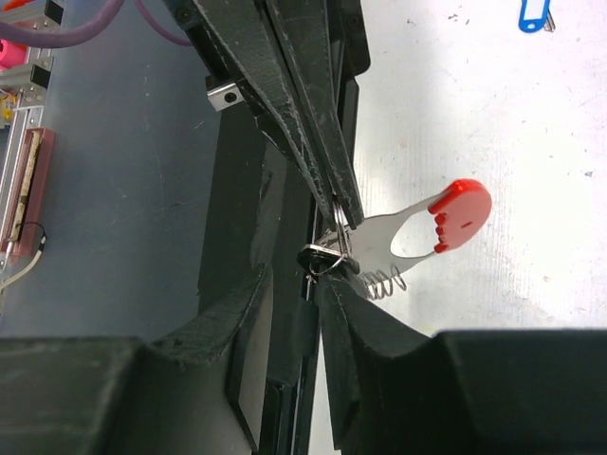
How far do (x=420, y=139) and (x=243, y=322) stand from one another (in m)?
0.327

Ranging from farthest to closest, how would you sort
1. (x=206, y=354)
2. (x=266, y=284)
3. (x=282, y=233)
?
(x=282, y=233) → (x=266, y=284) → (x=206, y=354)

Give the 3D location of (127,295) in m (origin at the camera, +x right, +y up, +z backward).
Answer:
(-0.226, -0.090, -0.483)

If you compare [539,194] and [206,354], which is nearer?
[206,354]

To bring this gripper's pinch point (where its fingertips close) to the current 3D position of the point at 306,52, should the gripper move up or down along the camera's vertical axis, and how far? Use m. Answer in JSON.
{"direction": "up", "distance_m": 0.075}

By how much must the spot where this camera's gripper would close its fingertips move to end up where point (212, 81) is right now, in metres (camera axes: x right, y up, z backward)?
(-0.040, 0.089, -0.030)

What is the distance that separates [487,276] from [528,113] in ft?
0.497

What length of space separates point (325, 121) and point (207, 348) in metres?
0.085

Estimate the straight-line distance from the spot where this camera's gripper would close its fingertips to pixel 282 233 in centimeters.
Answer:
26.0

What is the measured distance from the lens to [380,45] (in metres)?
0.400

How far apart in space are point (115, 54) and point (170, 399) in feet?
2.172

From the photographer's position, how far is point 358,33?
163 mm

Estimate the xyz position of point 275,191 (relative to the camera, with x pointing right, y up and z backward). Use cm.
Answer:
(-2.9, 3.8, -42.0)

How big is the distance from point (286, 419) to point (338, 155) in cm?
32.9

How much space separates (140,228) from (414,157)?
355 millimetres

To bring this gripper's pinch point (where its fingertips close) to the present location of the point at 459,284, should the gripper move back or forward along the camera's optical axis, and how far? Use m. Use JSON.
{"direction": "forward", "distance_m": 0.182}

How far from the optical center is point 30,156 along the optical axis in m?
0.541

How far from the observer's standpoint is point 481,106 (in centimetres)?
34.9

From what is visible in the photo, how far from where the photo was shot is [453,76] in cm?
36.4

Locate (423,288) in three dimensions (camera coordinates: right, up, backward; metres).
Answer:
(0.112, -0.057, -0.343)

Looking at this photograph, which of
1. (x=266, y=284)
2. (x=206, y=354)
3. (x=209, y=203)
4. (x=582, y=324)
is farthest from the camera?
(x=209, y=203)

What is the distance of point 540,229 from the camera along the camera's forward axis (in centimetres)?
31.4

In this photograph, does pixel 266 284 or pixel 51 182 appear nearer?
pixel 266 284

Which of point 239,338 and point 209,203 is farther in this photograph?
point 209,203

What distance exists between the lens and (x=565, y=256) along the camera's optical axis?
304 millimetres

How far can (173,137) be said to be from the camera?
495 mm

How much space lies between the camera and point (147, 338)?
459 millimetres
